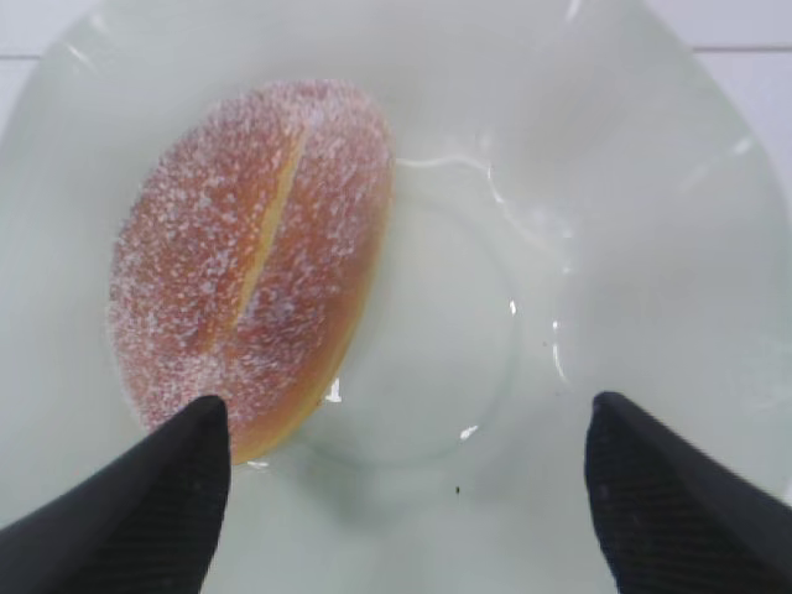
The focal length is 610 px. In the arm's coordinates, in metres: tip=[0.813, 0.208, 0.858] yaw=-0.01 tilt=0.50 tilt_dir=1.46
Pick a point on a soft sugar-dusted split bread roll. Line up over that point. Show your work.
Soft sugar-dusted split bread roll: at (254, 265)
Where the gripper would land: (388, 404)
Offset right in the picture ≈ -0.036 m
Offset up in the picture ≈ 0.038 m
Picture right, in the arm's axes = (cos(yaw), sin(yaw)) = (cos(-0.01), sin(-0.01)) = (1.000, -0.010)
Picture up, in the arm's axes = (-sin(yaw), cos(yaw)) = (0.010, 1.000)
Move = offset right × picture right + offset up × picture up = -0.036 × (1.000, -0.010) + 0.038 × (0.010, 1.000) = (-0.036, 0.038) m
Target = tip + move = (0.813, 0.208) + (-0.036, 0.038) = (0.777, 0.246) m
Length of the move = √((-0.036)² + 0.038²) = 0.052 m
Lined up before moving (within 0.02 m)? 0.052 ≥ 0.02, so no
